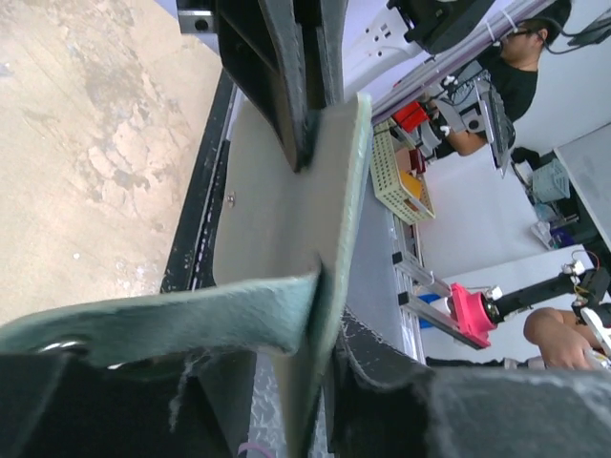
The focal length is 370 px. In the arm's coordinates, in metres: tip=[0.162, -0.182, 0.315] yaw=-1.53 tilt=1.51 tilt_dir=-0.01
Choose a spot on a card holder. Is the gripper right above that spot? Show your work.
Card holder: at (268, 219)
Going straight down, the gripper lands at: (57, 417)
Error right in the image ≈ -0.015 m (measured parallel to the ground, though from here the point appears right of the landing spot)
Error up in the image ≈ 0.030 m
Image right, in the arm's axes = (cos(yaw), sin(yaw)) = (cos(-1.53), sin(-1.53)) = (0.041, -0.999)
Image up, in the arm's axes = (-sin(yaw), cos(yaw)) = (0.999, 0.041)
Move = error right · image right + error up · image up = -0.015 · (0.041, -0.999) + 0.030 · (0.999, 0.041) = (0.029, 0.016) m
New position = tip + move = (0.162, -0.182) + (0.029, 0.016) = (0.191, -0.166) m
Distance to move = √(0.029² + 0.016²) = 0.033 m
Lined up (within 0.02 m)? 0.033 ≥ 0.02, so no
